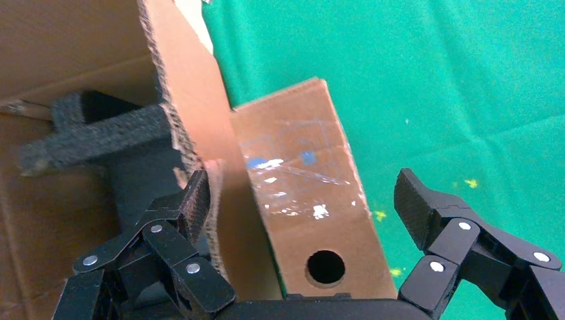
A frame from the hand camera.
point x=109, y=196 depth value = 439 mm.
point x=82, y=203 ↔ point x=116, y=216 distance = 56 mm.
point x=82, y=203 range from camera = 401 mm.
